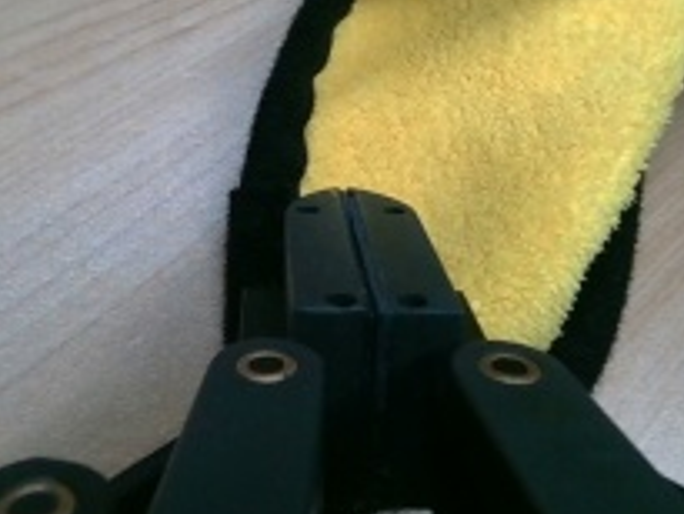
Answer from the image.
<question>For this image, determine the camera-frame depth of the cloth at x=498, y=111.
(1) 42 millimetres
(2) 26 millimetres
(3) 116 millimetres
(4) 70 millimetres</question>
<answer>3</answer>
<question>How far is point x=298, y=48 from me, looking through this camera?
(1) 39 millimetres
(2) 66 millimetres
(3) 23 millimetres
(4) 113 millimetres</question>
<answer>4</answer>
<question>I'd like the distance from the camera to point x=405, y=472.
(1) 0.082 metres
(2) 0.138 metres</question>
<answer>1</answer>
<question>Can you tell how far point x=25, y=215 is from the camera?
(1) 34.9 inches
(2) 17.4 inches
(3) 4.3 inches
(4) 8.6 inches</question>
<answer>3</answer>
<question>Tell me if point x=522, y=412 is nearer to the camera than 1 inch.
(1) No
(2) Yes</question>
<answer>1</answer>
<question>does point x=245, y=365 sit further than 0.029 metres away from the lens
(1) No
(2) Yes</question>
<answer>2</answer>
